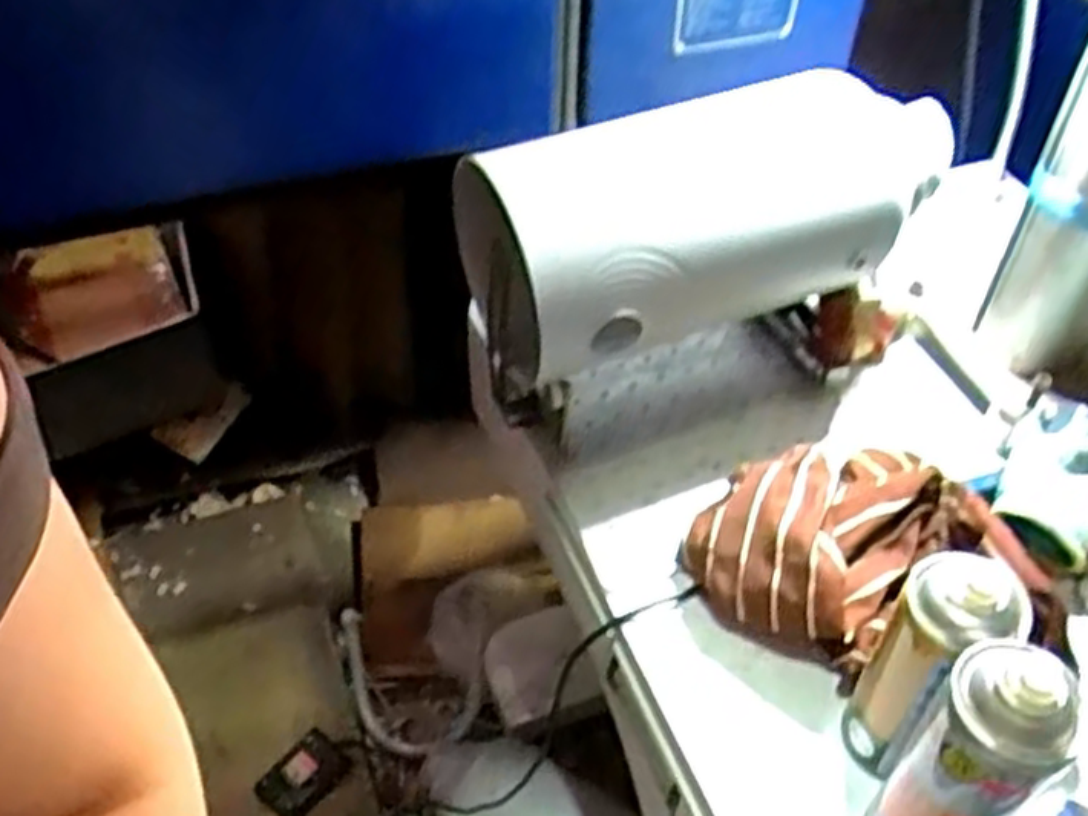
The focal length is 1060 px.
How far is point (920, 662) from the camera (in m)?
0.585
